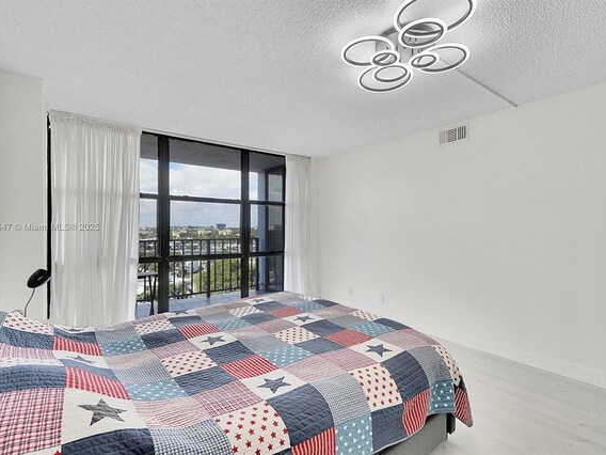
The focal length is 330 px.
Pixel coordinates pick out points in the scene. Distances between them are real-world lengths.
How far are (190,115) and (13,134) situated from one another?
4.62 ft

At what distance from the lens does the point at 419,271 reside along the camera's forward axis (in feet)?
12.9

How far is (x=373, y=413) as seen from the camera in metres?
1.43

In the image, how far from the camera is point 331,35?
1974mm

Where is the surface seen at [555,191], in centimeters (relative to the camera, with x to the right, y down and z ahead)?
(219, -31, 286)

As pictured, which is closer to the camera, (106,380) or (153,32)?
(106,380)

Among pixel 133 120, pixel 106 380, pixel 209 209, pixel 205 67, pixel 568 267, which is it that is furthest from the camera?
pixel 209 209

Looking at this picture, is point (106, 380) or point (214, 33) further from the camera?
point (214, 33)

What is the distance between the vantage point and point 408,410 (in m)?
1.57

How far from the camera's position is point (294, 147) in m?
4.66

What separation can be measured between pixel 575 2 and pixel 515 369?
8.98 ft

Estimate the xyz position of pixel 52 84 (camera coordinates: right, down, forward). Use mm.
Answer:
(-2006, -1142, 2655)

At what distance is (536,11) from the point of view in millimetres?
1731

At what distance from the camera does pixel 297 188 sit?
5149 mm

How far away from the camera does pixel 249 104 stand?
3027 mm

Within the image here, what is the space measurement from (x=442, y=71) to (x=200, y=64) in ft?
5.27

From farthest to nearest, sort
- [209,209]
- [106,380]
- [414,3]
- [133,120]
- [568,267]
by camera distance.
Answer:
[209,209]
[133,120]
[568,267]
[414,3]
[106,380]

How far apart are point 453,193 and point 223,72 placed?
8.70 feet

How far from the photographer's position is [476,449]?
187cm

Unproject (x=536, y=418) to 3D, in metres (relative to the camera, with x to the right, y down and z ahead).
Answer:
(1.52, 1.24, 2.15)

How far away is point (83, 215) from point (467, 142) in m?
4.09

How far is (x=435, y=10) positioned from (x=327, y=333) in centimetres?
189

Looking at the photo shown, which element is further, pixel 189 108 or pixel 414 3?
pixel 189 108
